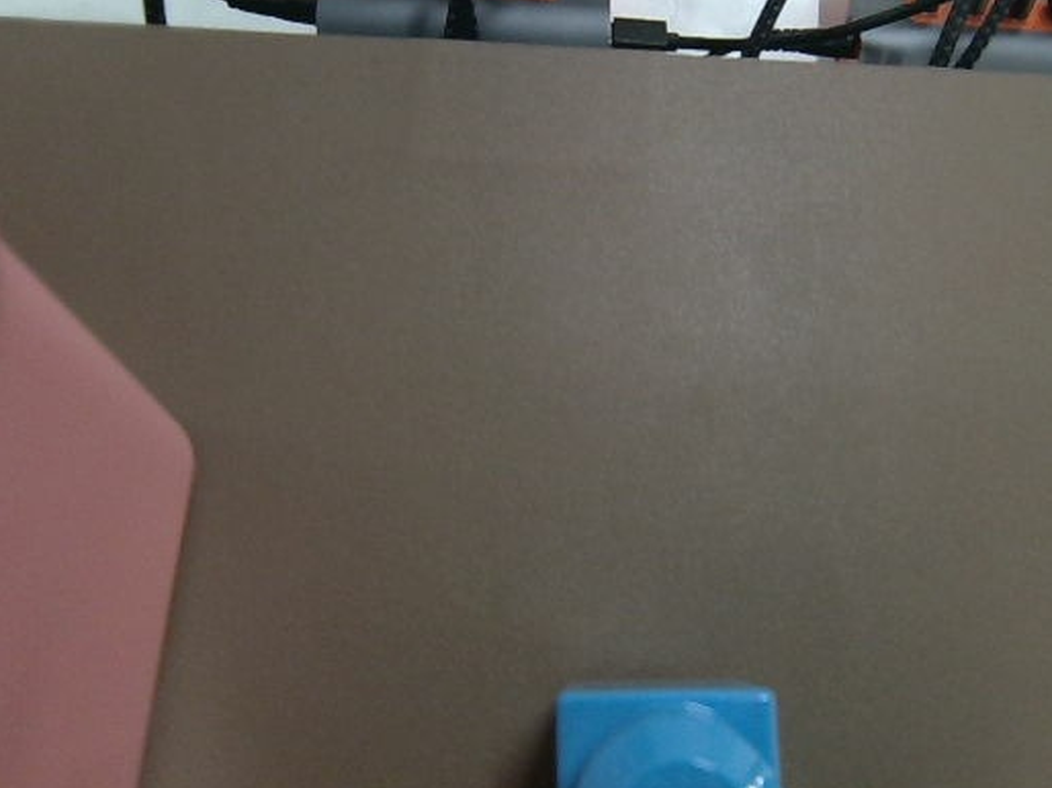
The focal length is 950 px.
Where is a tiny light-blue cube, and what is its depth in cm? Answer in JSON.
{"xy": [666, 770], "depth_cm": 14.4}
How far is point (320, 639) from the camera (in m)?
0.18
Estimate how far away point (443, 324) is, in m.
0.20
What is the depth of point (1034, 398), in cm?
19.7
